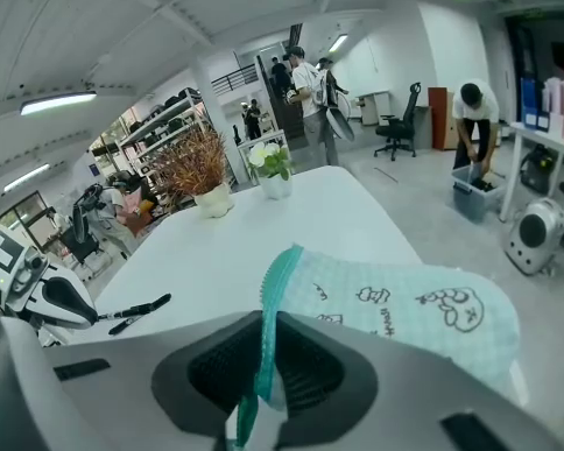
Operator: So how far is the pen at (140,308) from point (174,100)? Give it in centimeters. Answer in JSON.
Robot: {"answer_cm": 352.6}
Operator: What's the z-distance of the pen at (140,308) from the camera? Give it in centimeters. Answer in JSON.
Robot: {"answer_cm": 24.6}
Operator: Compute the norm of the vector from point (382,251) to point (374,220). Give it in centimeters. Answer in JSON.
Robot: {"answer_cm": 7.4}
